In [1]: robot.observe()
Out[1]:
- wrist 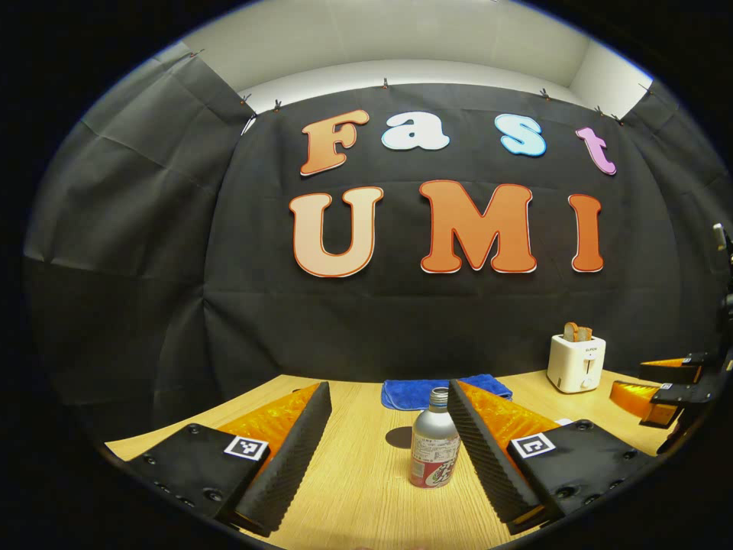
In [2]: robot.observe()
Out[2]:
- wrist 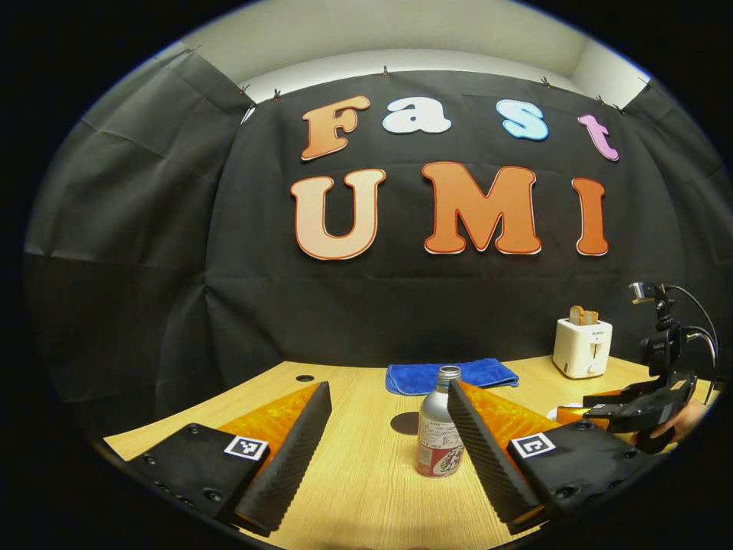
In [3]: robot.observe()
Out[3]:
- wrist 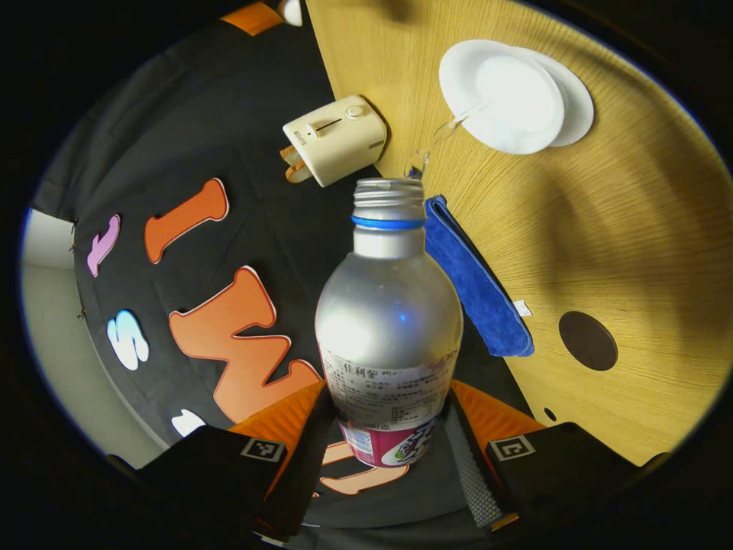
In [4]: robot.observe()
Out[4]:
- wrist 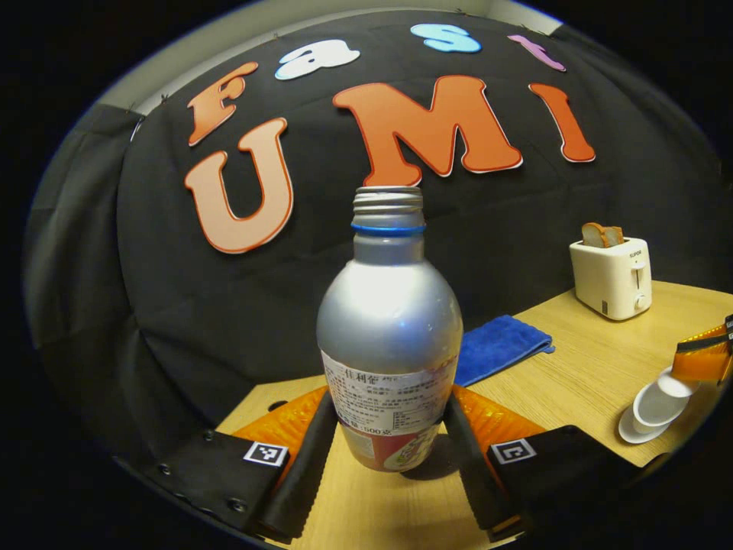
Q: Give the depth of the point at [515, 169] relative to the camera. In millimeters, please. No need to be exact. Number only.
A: 434
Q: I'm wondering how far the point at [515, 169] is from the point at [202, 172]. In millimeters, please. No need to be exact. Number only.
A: 772
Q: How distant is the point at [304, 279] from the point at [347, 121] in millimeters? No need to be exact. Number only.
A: 411
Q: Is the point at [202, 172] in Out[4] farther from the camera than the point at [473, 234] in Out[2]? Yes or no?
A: No
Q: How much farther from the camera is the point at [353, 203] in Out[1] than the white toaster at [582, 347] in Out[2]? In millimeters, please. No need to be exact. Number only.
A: 337
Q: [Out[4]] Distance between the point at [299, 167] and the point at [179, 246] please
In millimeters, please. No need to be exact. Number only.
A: 392
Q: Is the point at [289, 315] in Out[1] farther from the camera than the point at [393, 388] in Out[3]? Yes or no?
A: Yes
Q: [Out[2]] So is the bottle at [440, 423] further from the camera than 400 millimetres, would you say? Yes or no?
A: No
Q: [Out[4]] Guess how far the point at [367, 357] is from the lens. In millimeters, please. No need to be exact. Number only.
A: 83
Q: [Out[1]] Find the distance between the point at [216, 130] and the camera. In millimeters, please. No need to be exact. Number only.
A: 787
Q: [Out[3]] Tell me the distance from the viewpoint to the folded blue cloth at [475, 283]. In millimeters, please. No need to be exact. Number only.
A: 402
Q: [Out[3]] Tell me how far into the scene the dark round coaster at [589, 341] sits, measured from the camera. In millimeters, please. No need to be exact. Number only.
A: 184
